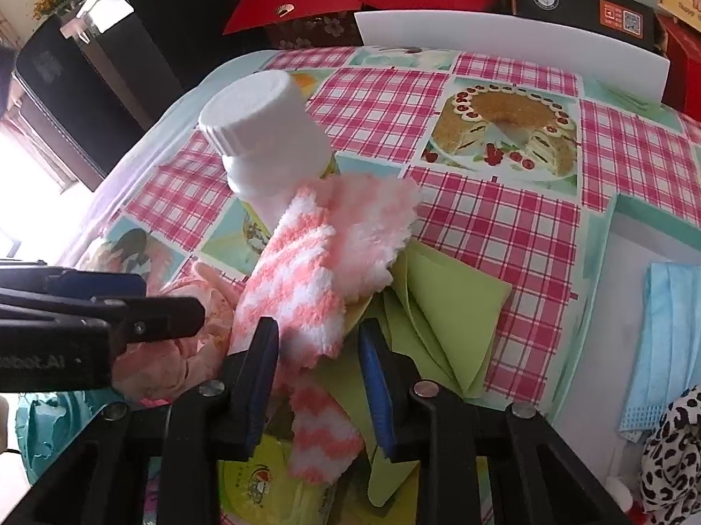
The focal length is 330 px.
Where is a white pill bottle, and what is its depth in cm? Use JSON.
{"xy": [272, 147], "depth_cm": 13.9}
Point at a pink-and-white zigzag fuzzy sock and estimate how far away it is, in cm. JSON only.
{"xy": [309, 280], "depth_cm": 12.0}
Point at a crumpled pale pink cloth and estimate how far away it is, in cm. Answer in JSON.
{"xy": [170, 355], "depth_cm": 12.7}
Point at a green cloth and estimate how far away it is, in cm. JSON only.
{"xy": [443, 313], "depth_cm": 12.6}
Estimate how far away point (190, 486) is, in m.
0.044
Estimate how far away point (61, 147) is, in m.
0.656
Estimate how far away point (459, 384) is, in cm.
11.3
